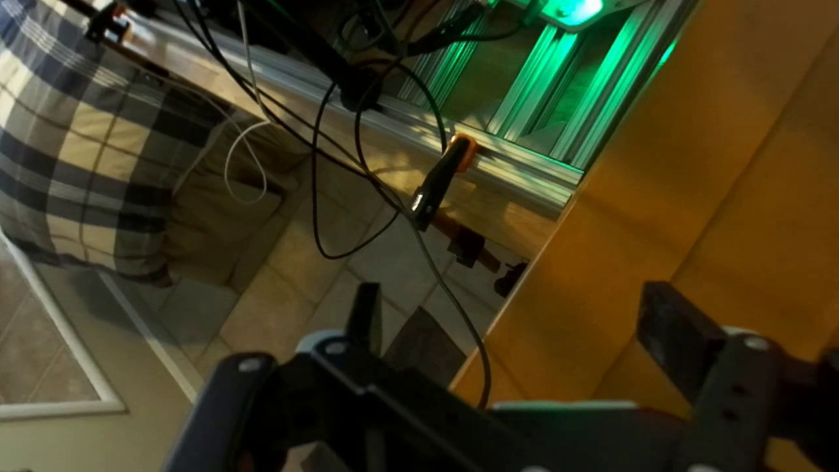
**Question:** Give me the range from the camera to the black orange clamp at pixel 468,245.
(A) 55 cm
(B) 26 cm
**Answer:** A

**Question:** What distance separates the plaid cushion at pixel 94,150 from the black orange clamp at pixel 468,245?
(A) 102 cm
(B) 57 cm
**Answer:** A

